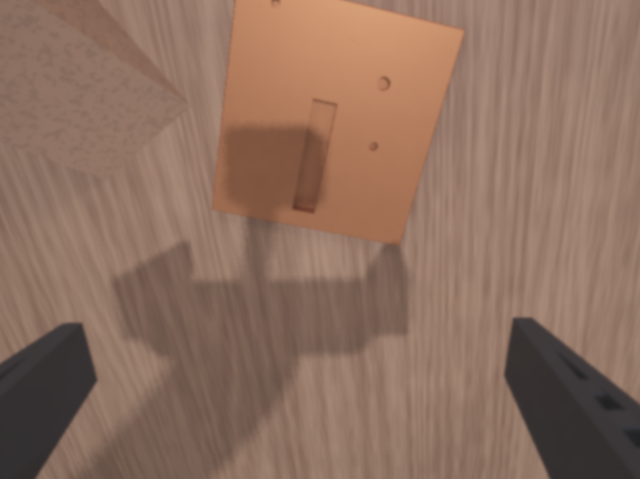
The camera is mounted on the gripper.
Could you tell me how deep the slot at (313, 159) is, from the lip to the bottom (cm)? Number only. 0.7
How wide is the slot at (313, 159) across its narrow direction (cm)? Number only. 1.2
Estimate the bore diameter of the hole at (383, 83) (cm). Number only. 0.6
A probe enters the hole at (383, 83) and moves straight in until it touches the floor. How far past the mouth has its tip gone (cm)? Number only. 0.5
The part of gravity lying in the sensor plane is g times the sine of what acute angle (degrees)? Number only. 26
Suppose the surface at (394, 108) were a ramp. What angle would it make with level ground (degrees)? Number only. 0
